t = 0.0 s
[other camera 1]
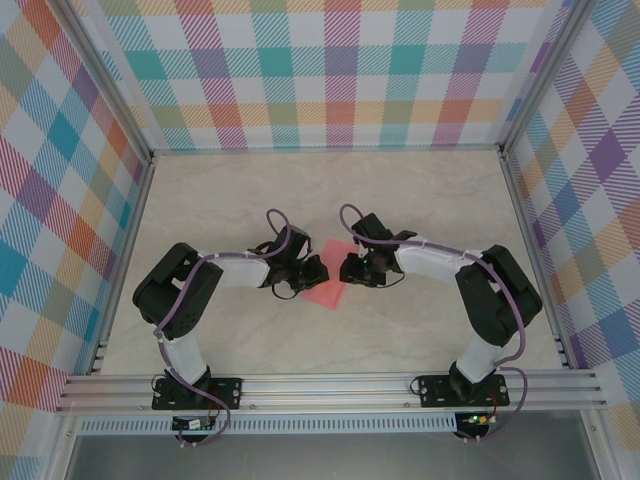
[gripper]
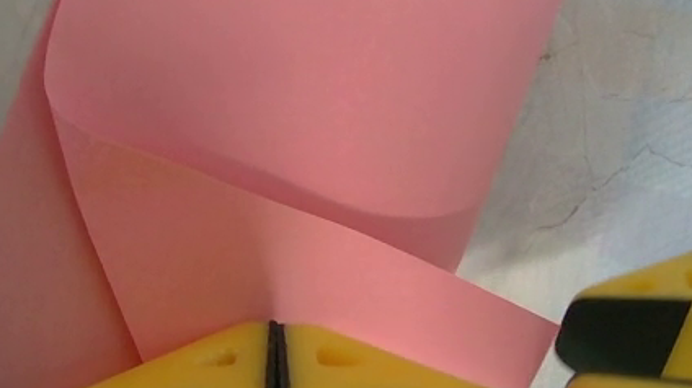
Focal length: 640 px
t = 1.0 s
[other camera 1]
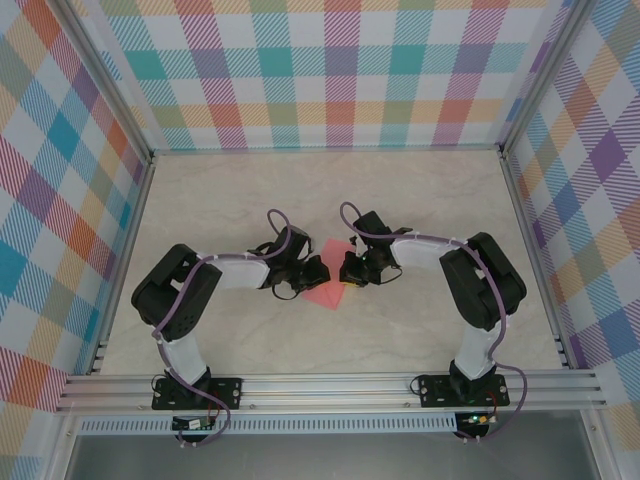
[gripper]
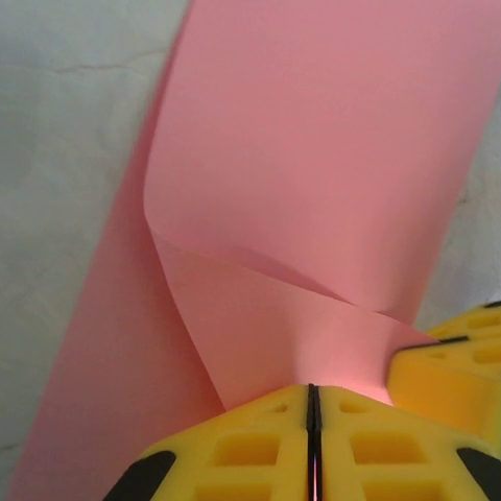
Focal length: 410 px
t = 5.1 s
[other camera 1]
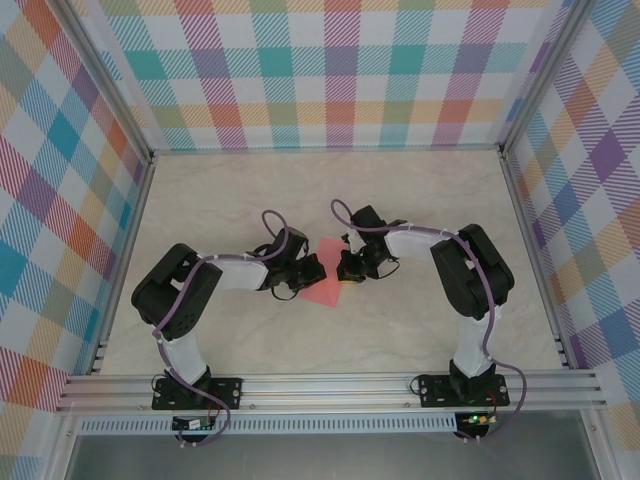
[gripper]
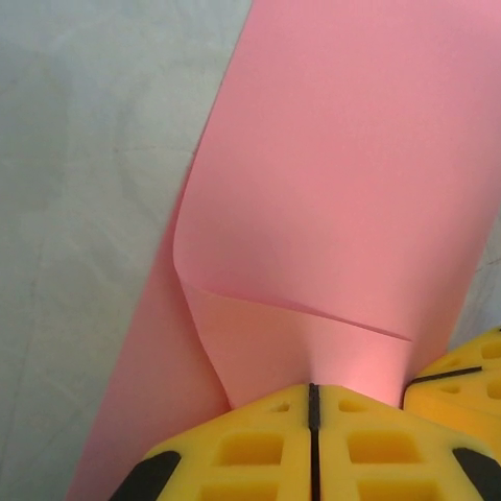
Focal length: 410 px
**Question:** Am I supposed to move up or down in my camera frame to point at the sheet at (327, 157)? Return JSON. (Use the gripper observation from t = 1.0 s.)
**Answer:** {"value": "up"}

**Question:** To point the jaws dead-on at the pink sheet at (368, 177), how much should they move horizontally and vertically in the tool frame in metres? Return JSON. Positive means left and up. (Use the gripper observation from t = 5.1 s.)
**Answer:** {"left_m": -0.012, "up_m": 0.047}

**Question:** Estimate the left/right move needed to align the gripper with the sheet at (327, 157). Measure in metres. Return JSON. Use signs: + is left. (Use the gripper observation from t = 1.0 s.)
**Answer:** {"left_m": -0.003}

